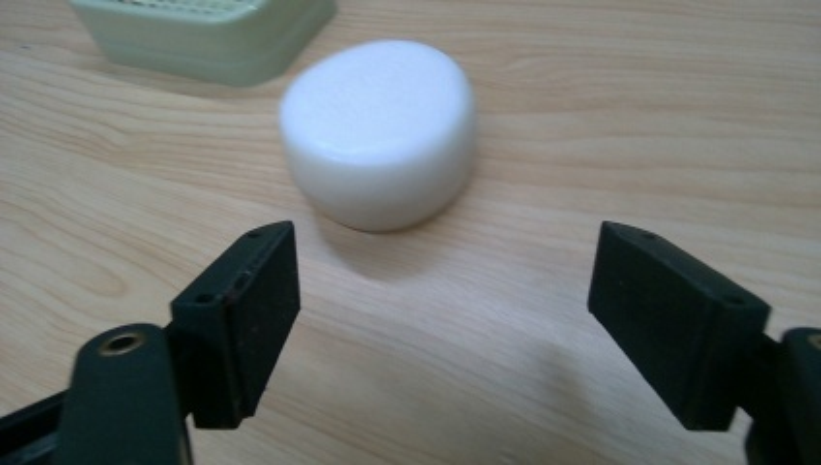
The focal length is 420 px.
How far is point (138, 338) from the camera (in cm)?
6.2
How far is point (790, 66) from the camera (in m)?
0.172
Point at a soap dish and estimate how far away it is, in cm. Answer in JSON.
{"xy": [229, 43], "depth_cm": 18.7}
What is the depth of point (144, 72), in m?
0.222
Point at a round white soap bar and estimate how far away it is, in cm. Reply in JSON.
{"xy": [378, 121], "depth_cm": 12.7}
